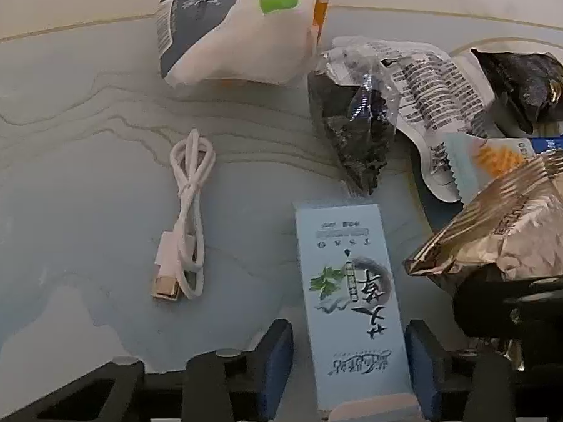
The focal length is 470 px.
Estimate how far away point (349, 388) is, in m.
0.134
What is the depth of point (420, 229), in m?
0.205
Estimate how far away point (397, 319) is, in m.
0.148
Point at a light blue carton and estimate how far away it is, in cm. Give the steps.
Location: (351, 303)
Opposite edges: (308, 320), (397, 303)
Size in pixels = sqrt((397 - 308)**2 + (320 - 303)**2) = 91 px
Actual size ~ 2.9 cm
Depth = focal length * actual size / size in pixels = 470 * 2.9 / 91 = 15.0 cm
